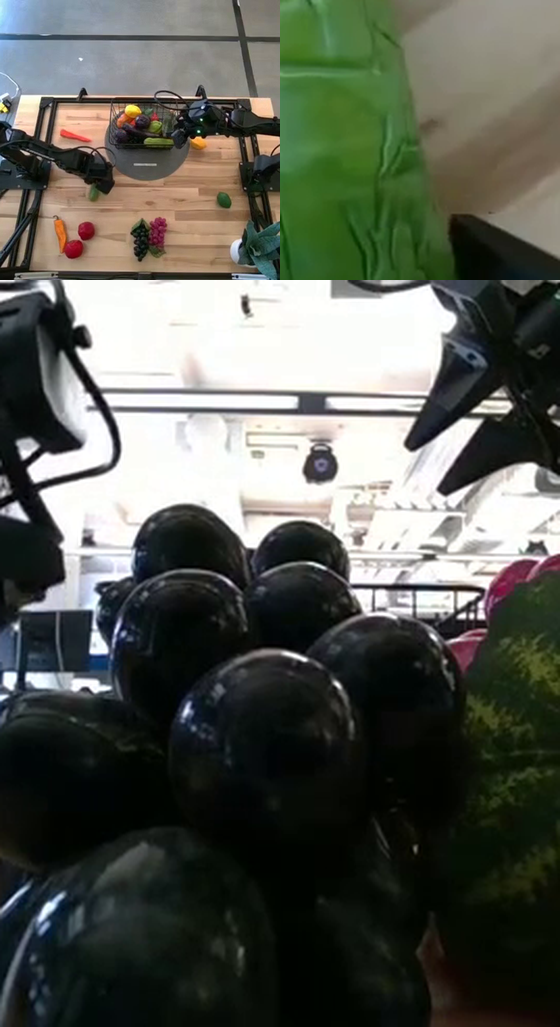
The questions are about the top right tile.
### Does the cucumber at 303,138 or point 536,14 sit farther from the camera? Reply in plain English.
That's point 536,14.

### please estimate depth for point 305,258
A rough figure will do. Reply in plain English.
Roughly 8 centimeters.

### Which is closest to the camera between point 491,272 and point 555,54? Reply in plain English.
Point 491,272, I think.

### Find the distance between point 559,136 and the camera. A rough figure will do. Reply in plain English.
Its depth is about 13 centimeters.

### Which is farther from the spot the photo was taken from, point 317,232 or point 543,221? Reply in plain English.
The farther one is point 543,221.

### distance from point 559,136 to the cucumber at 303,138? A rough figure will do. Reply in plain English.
Looks like 7 centimeters.

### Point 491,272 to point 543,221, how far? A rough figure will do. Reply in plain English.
4 centimeters or so.

